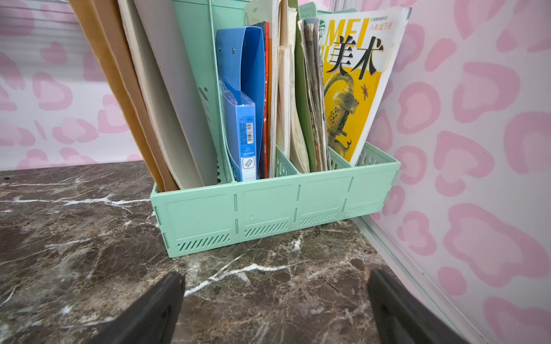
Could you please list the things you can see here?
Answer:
Green organizer, books, folders, blue binder, marbled surface, patterned wall, gripper fingers
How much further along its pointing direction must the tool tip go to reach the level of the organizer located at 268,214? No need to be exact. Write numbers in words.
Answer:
Fourteen centimetres.
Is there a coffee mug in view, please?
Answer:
No, there isn't.
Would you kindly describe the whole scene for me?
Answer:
A mint-green plastic organizer holding upright reading and filing materials stands on a dark marbled surface with pale veins. Behind it and to the right are light walls with a pink heart-like pattern. Two dark, blurry gripper fingers reach in from the bottom edge.
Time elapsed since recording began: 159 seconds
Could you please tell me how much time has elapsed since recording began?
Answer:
159 seconds have elapsed since recording began.
